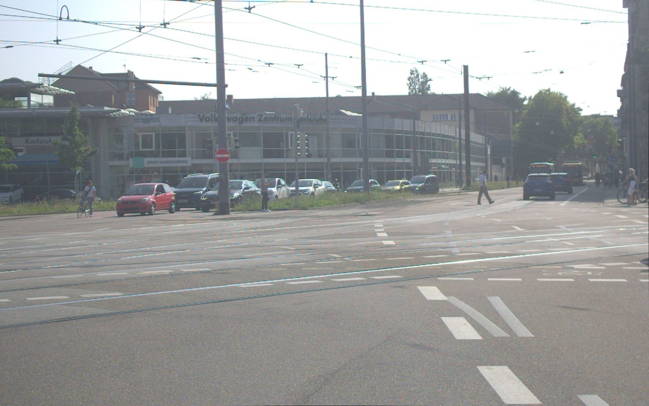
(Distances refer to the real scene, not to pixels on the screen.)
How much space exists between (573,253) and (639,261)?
86.8 inches

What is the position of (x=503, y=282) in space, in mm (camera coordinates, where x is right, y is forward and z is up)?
(2509, 16049, -1144)

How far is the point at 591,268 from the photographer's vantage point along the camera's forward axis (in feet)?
58.9

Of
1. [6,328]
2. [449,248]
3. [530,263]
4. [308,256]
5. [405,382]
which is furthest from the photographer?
[449,248]

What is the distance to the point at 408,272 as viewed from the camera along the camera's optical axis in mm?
17389

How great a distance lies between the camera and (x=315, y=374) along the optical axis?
9119 mm

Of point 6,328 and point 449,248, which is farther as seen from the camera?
point 449,248

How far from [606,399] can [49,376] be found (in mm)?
4213

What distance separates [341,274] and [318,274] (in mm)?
359

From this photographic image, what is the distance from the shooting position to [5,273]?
1875 cm

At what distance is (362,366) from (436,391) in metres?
1.22

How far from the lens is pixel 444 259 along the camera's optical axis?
20150mm

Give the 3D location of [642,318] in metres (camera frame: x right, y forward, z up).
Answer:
(3.41, 12.35, -1.27)

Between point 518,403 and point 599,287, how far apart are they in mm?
7629

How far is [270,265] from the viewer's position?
19.3 m

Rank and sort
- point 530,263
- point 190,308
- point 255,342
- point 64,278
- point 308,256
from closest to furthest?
point 255,342
point 190,308
point 64,278
point 530,263
point 308,256

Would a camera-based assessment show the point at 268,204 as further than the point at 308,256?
Yes

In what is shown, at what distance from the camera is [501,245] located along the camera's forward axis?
2377cm

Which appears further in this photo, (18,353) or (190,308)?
(190,308)

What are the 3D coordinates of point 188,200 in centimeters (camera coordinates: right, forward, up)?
(-674, 5848, -9)

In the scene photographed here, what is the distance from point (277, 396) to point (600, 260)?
470 inches

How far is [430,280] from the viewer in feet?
52.8

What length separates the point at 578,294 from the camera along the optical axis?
14.6m
